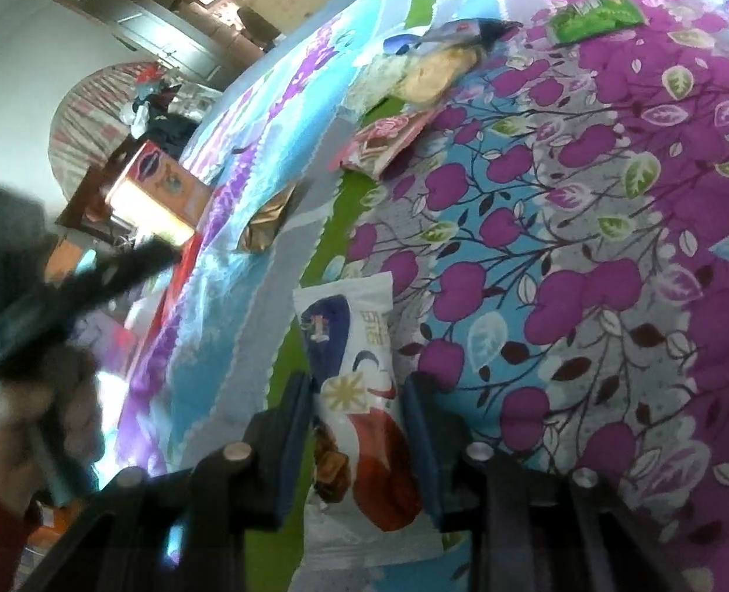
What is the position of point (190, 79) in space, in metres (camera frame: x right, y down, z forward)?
(-1.135, -1.436, 1.855)

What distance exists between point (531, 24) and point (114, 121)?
2.48 m

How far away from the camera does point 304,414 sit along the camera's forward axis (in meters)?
0.10

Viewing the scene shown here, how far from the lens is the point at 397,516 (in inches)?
3.74

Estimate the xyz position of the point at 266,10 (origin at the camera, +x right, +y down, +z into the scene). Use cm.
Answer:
(-44.2, -133.8, 123.8)

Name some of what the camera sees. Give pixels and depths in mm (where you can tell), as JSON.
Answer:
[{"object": "bright floral bedspread", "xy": [621, 254], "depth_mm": 93}, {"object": "green packet", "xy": [594, 17]}, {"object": "white snack packet", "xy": [358, 394], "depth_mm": 106}]

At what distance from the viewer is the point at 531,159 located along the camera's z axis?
13.4 centimetres

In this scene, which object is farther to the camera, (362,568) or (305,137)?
(305,137)

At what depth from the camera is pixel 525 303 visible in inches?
4.32

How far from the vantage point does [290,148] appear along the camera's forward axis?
0.34 meters

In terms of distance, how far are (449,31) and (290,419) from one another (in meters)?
0.23

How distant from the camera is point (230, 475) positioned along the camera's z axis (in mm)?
67

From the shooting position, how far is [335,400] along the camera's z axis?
0.11 meters

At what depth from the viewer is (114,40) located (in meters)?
1.72

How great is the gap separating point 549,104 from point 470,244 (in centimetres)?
8.6

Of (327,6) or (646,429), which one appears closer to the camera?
(646,429)

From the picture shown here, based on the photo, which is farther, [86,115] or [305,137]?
[86,115]

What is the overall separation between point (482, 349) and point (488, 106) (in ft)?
0.44
